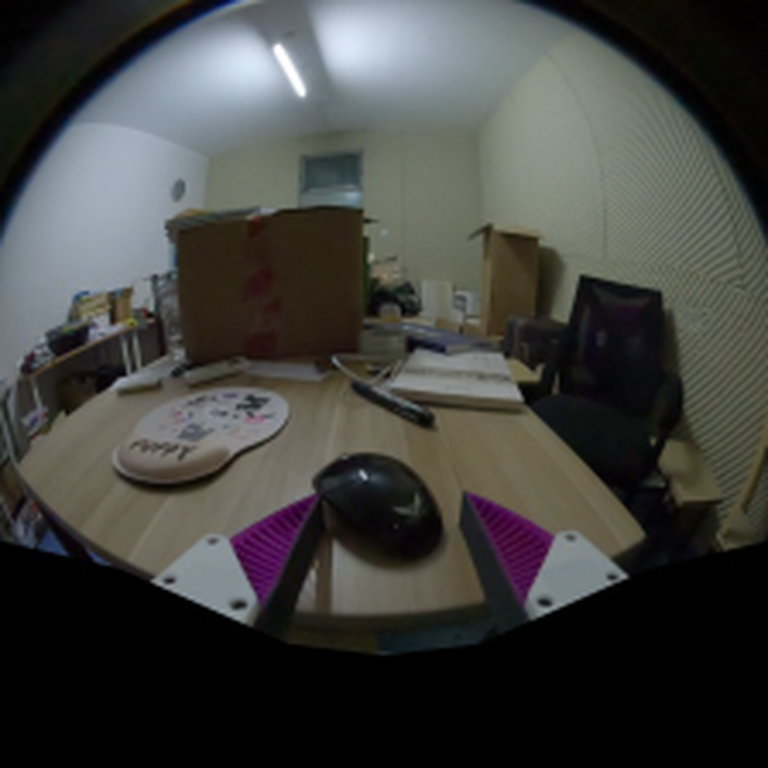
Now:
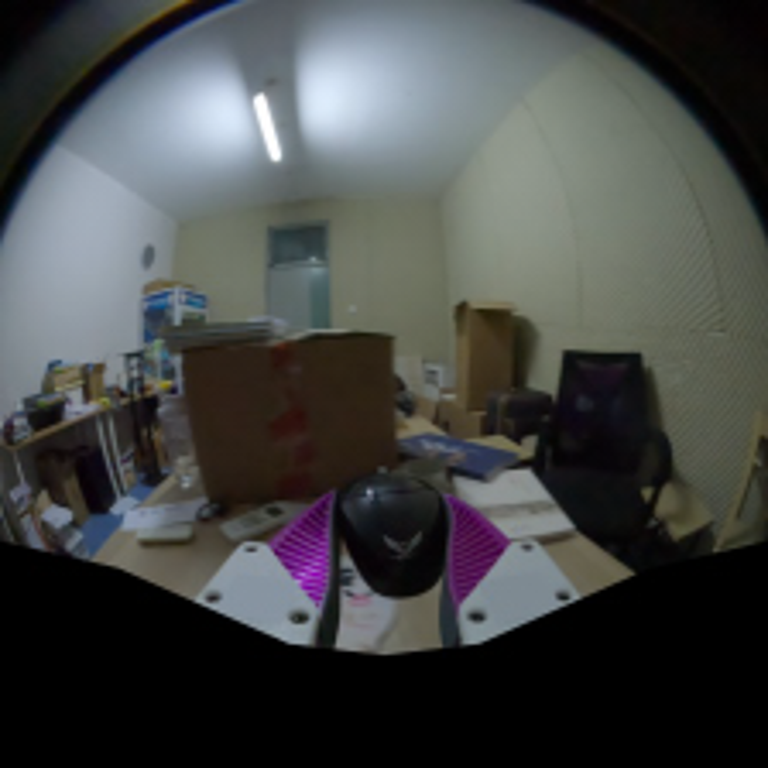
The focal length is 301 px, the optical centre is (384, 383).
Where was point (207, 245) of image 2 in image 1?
[239, 175]
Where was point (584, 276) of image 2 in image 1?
[608, 210]
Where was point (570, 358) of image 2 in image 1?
[586, 283]
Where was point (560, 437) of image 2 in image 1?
[570, 363]
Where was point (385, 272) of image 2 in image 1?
[419, 199]
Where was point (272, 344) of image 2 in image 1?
[249, 218]
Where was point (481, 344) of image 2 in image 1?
[505, 268]
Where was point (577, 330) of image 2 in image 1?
[601, 264]
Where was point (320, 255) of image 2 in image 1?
[355, 181]
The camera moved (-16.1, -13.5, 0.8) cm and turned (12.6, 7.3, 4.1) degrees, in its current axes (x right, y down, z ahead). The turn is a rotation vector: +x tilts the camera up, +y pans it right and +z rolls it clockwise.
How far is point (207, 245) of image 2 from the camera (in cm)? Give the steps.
Same point in image 1: (239, 175)
Lens distortion: too large to triangulate
Depth ≈ 341.4 cm
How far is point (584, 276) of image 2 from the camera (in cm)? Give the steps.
Same point in image 1: (608, 210)
Lens distortion: too large to triangulate
Depth ≈ 142.1 cm
